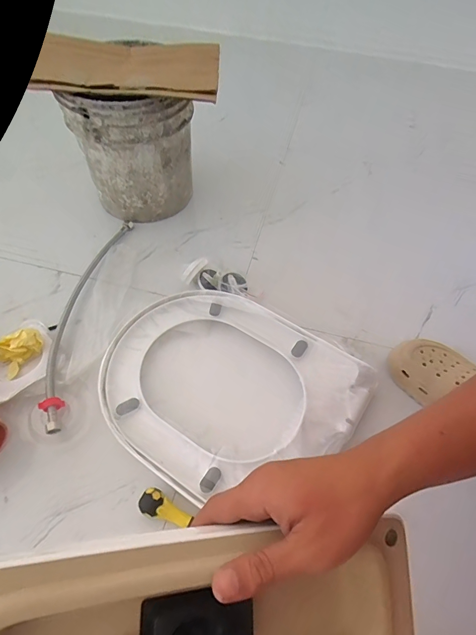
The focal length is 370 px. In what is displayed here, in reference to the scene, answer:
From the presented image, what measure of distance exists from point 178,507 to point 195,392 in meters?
0.16

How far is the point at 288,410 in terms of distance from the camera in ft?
1.86

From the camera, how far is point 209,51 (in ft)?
2.16

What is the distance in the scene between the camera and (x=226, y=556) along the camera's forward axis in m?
0.25

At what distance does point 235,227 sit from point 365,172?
0.37m

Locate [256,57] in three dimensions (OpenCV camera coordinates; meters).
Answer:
(0.062, -0.847, 1.209)

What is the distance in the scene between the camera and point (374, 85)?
1022 mm

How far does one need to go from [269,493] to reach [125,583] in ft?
0.34

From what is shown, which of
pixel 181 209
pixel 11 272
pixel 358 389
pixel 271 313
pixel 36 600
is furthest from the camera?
pixel 181 209

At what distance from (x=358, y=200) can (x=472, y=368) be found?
54.0 centimetres

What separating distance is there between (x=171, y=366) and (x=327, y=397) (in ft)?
0.85

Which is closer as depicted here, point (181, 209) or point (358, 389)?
point (358, 389)

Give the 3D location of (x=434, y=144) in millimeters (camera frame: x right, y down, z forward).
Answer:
(575, -508, 1086)

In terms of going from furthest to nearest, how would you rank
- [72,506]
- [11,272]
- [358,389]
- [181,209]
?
[181,209], [11,272], [358,389], [72,506]

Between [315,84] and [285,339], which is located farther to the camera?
[315,84]

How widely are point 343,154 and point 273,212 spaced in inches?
23.76

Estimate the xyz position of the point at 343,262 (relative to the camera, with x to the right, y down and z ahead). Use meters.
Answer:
(0.287, -0.149, 1.010)

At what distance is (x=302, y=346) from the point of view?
0.64 meters

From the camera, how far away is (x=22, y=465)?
0.55 metres

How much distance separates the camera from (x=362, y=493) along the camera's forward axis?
0.25 metres

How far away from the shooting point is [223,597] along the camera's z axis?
22.7 cm

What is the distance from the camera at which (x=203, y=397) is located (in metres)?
0.59

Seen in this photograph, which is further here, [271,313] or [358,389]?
[271,313]
